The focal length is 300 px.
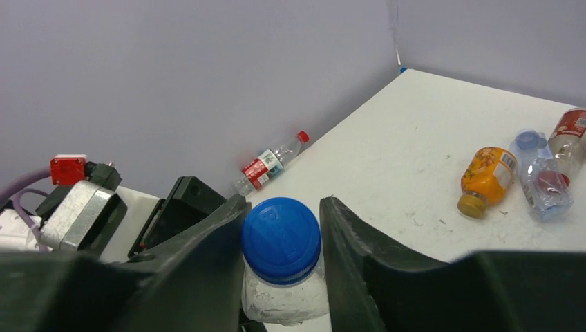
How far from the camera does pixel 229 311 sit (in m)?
0.11

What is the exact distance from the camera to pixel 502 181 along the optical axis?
476 millimetres

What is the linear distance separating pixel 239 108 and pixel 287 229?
0.62 meters

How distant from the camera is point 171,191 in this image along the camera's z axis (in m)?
0.23

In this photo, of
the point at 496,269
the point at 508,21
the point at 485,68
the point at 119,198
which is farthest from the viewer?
the point at 485,68

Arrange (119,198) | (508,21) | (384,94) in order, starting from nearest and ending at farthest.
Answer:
(119,198) → (508,21) → (384,94)

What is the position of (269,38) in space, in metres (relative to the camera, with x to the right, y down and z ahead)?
(-0.047, -0.284, 0.669)

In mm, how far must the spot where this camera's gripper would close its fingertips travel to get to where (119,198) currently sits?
119

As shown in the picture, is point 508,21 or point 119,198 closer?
point 119,198

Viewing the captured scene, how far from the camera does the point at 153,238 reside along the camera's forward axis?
21.4 centimetres

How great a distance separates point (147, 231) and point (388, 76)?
84.9 centimetres

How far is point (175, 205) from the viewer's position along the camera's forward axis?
22.8 cm

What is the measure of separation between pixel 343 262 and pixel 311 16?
0.71 metres

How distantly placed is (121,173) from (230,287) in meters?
0.62

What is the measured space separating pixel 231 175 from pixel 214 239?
69.2 centimetres

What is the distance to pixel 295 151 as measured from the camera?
0.79 meters

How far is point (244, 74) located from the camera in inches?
26.56

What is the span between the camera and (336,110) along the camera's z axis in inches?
33.53

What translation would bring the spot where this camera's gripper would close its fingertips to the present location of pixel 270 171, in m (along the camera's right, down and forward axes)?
(-0.047, -0.002, 0.599)

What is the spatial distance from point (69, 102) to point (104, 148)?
10.4cm

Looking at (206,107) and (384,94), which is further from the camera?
(384,94)

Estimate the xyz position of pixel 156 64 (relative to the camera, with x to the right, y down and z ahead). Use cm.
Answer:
(-26.1, -19.6, 57.9)

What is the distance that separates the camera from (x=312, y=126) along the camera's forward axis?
83.2 cm

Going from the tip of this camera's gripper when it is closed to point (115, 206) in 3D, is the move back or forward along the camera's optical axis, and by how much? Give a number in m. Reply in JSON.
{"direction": "forward", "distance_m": 0.045}

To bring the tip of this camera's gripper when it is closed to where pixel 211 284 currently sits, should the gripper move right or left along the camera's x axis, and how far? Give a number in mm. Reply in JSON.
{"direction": "left", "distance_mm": 19}

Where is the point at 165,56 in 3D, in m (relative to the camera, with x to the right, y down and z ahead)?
(-0.244, -0.213, 0.581)

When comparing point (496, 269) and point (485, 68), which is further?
point (485, 68)
